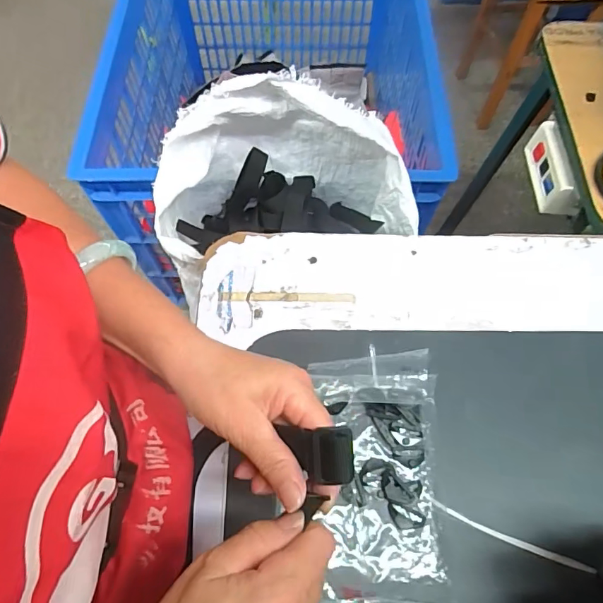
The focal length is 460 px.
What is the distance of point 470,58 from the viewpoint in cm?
148.3

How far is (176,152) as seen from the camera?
2.012 ft

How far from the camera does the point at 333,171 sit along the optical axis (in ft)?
2.278

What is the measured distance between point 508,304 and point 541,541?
210 millimetres

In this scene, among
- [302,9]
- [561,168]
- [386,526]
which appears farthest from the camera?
[302,9]

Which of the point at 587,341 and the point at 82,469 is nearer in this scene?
the point at 82,469

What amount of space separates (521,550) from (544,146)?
1.512 feet

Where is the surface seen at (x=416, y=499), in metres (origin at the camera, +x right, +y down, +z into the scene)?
(0.093, 0.160, 0.369)

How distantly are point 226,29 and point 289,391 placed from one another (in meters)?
1.294

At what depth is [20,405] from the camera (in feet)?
0.619

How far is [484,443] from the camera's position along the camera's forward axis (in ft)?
1.304

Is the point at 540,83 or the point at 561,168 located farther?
the point at 540,83

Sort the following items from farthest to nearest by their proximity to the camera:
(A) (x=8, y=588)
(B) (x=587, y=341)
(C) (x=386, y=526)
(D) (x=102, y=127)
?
(D) (x=102, y=127)
(B) (x=587, y=341)
(C) (x=386, y=526)
(A) (x=8, y=588)

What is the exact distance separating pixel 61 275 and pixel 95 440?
0.087m

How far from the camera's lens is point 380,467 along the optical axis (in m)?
0.379

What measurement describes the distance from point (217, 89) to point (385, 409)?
443 mm

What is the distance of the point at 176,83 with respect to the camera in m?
1.205

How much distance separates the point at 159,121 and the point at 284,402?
3.237ft

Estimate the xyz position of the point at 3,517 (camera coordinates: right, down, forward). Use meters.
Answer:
(-0.118, 0.085, 0.180)

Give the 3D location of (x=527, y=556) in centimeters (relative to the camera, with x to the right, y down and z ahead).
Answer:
(17.6, 19.9, 35.6)

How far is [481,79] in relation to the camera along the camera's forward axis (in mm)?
1647

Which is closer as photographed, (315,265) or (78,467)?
(78,467)

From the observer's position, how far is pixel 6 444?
18.3 cm
